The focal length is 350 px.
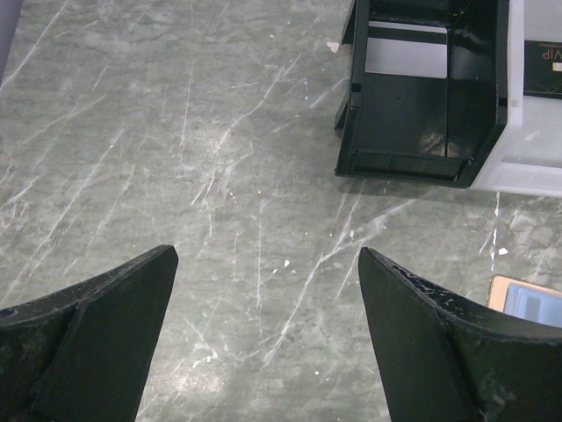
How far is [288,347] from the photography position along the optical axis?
313 millimetres

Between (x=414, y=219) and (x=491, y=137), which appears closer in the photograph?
(x=491, y=137)

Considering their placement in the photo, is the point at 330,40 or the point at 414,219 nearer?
the point at 414,219

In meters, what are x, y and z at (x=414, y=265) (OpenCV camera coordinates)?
(0.126, 0.049, 0.322)

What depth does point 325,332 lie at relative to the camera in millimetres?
315

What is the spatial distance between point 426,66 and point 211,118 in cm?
21.9

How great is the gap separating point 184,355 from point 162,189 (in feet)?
0.510

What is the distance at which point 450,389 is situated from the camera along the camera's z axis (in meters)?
0.080

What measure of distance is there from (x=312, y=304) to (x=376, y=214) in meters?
0.104

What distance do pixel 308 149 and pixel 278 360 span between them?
198mm

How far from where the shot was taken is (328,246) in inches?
12.74

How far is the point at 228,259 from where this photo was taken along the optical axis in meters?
0.322

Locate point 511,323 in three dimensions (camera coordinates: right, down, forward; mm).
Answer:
(51, 24, 75)

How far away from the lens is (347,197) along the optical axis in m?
0.329

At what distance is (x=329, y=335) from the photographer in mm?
314

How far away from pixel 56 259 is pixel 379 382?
12.63 inches

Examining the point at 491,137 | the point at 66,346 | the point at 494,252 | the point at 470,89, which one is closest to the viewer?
the point at 66,346

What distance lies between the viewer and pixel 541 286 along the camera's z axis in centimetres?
31.9

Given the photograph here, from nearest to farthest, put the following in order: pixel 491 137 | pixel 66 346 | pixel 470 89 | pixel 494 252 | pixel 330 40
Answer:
pixel 66 346
pixel 491 137
pixel 470 89
pixel 494 252
pixel 330 40

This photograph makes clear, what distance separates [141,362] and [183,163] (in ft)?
0.781

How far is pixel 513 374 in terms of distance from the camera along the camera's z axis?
60 millimetres

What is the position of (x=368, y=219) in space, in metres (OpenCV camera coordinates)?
(0.084, 0.006, 0.327)

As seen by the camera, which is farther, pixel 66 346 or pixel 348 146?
pixel 348 146
